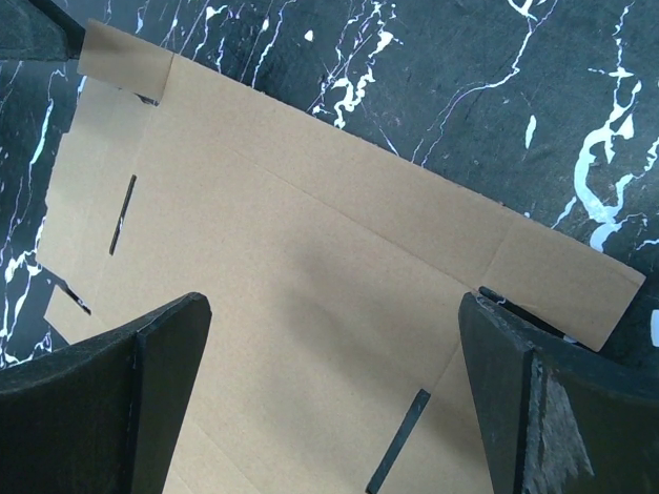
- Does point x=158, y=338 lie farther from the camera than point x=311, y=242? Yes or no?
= No.
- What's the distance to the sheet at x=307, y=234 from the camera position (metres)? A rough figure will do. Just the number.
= 0.19
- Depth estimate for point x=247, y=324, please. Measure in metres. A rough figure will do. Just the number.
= 0.21
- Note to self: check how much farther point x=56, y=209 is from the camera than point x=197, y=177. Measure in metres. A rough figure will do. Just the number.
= 0.08
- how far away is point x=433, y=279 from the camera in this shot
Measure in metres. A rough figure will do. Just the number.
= 0.16
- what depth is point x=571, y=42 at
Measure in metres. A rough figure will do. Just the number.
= 0.14
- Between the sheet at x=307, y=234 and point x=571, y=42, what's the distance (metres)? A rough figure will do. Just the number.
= 0.12
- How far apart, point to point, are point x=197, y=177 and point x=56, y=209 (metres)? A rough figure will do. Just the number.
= 0.14
